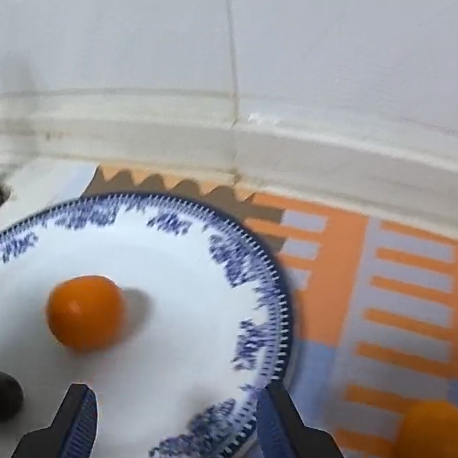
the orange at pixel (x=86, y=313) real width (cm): 4.0
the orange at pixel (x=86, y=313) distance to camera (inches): 7.8
